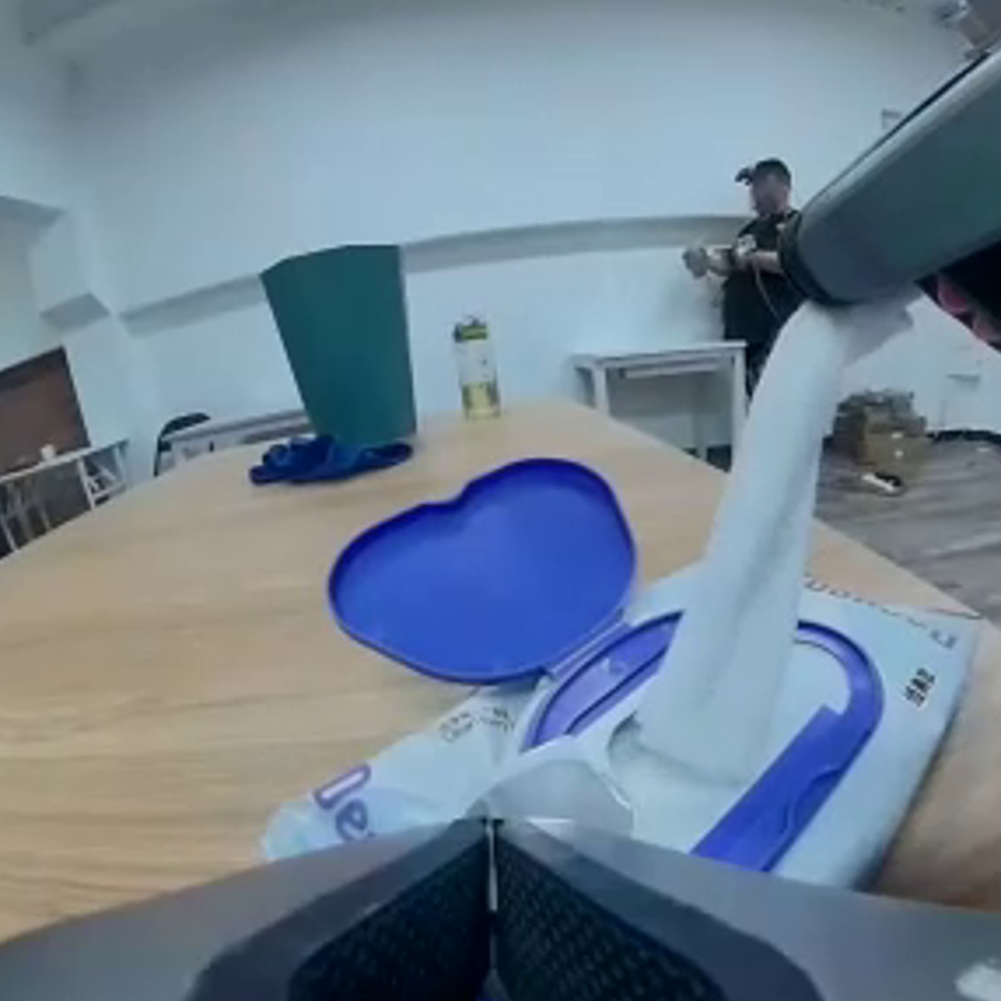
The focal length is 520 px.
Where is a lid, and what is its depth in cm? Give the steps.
Position in the image: (502, 579)
Opposite edges: (362, 642), (623, 523)
Apparent size = √((623 - 362)² + (642 - 523)²) = 287 px
Physical size ≈ 9.5 cm
Distance from the camera = focal length × physical size / apparent size = 520 × 9.5 / 287 = 17.2 cm
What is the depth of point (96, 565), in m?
0.415
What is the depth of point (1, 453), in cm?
280.6
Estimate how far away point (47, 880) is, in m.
0.120
